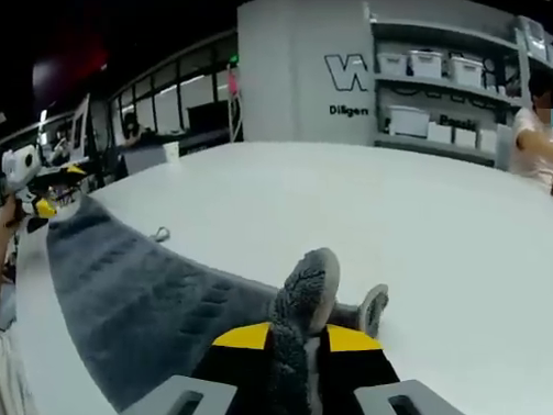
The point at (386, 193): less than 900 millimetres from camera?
yes
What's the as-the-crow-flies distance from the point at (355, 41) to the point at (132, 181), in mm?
approx. 2676 millimetres
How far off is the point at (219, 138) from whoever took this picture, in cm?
approx. 282.7 centimetres
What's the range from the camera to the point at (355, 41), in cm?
approx. 207.2 centimetres
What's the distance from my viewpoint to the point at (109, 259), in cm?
approx. 25.9 centimetres
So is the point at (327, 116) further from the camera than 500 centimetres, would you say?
no
